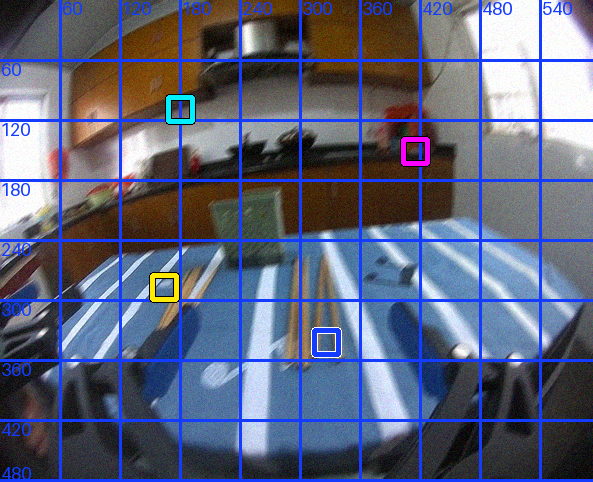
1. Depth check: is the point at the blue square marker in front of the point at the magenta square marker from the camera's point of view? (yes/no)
yes
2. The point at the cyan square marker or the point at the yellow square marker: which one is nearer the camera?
the point at the yellow square marker
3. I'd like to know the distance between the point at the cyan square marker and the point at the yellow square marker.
around 2.01 metres
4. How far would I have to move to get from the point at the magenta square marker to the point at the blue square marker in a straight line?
around 1.96 metres
